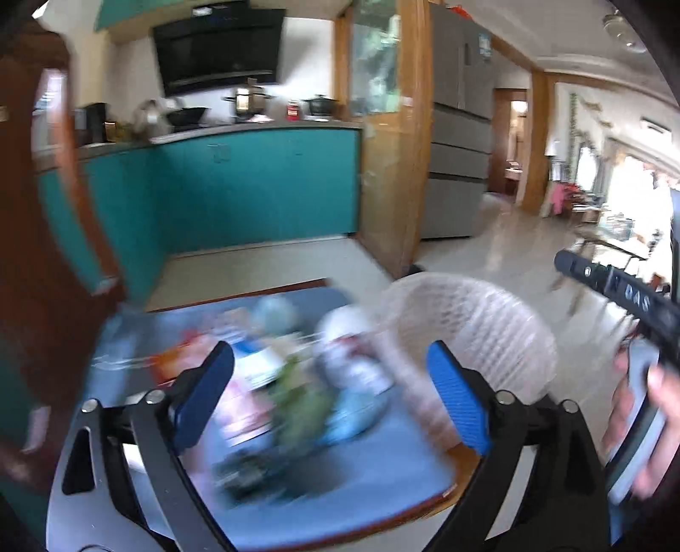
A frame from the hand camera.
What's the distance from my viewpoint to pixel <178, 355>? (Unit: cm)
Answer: Approximately 29cm.
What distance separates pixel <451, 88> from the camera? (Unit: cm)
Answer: Pixel <451, 88> sits about 125cm away.
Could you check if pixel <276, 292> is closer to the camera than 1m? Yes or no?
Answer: yes
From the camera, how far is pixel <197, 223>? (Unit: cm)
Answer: About 142cm.
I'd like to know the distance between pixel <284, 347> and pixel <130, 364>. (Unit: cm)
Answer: 25cm or so.
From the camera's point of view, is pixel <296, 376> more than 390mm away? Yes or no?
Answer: no
